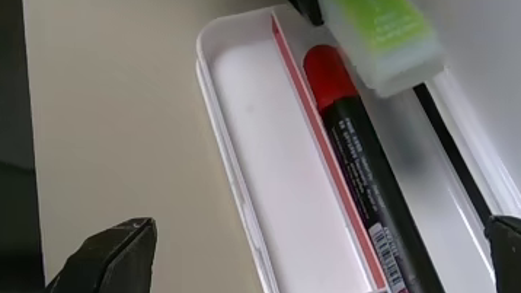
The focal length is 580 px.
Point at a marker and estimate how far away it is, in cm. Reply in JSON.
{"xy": [408, 267], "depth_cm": 19.3}
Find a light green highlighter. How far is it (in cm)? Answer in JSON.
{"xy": [382, 31], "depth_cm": 17.4}
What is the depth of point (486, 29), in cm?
20.8
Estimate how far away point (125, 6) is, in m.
0.269
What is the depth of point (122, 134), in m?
0.237
